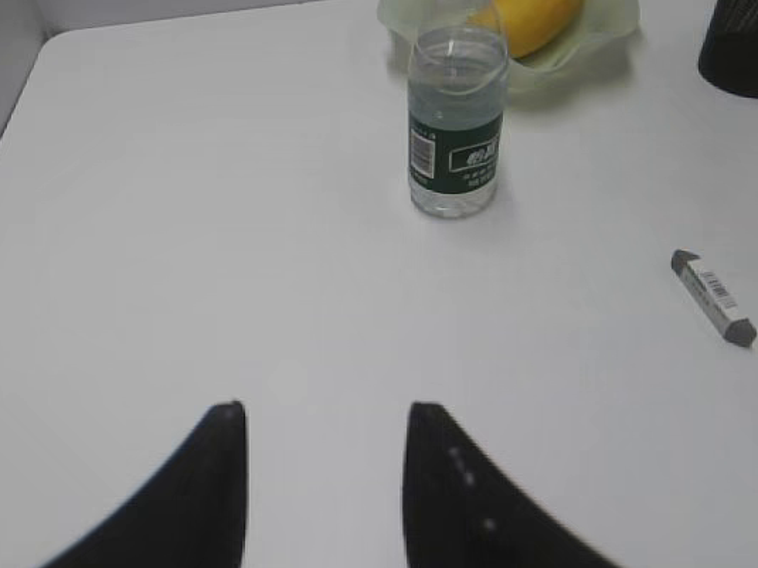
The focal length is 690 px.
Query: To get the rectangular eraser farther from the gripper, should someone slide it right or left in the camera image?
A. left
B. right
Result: B
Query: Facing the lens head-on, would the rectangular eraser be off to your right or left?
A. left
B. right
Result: A
